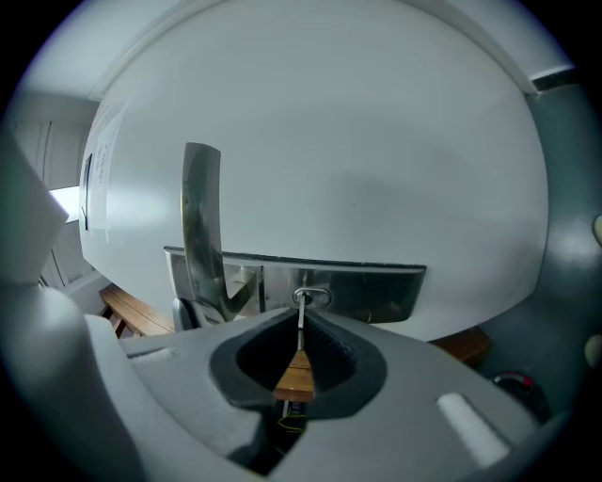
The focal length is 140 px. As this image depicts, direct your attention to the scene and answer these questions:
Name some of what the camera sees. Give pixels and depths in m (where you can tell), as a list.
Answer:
- thin metal key (301,315)
- plate (376,287): 0.132 m
- handle (200,226): 0.090 m

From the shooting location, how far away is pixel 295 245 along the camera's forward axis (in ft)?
0.481

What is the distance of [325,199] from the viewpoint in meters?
0.137

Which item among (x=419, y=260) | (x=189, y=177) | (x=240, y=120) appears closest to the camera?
(x=189, y=177)

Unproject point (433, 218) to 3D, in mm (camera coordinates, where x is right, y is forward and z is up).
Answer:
(158, 135, 25)

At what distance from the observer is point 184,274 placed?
0.151m

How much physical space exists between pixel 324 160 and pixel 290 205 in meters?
0.057

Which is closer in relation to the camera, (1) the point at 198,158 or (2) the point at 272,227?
(1) the point at 198,158

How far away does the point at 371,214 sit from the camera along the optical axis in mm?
138

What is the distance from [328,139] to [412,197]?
0.362 ft

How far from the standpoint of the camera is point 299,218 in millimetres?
141

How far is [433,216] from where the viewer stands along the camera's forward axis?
134mm

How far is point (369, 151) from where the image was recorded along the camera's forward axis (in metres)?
0.125

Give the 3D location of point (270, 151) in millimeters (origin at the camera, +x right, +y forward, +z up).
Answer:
(-32, 129, 90)

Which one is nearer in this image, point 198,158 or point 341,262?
point 198,158

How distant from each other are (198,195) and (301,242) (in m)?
0.101

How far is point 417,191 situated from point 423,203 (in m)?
0.017

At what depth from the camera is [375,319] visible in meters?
0.138
